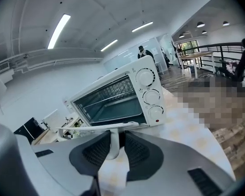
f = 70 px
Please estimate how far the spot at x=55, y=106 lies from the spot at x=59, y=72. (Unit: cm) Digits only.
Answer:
166
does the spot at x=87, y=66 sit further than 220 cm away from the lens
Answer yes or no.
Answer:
Yes.
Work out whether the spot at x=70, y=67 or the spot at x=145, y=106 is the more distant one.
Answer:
spot at x=70, y=67
